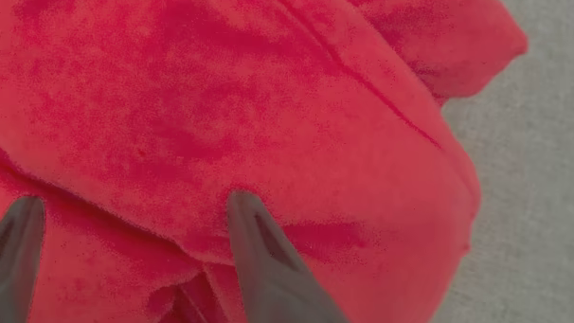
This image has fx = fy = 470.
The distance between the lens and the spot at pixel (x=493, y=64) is 0.167 meters.
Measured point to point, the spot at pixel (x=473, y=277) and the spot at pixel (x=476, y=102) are 0.070 meters apart.
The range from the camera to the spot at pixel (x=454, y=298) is 0.187 meters.
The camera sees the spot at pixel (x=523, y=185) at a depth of 0.206 meters.
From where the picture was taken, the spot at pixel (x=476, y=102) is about 0.211 meters away.
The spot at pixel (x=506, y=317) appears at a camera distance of 0.191 meters.
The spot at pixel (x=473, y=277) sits 0.191 meters from the camera.
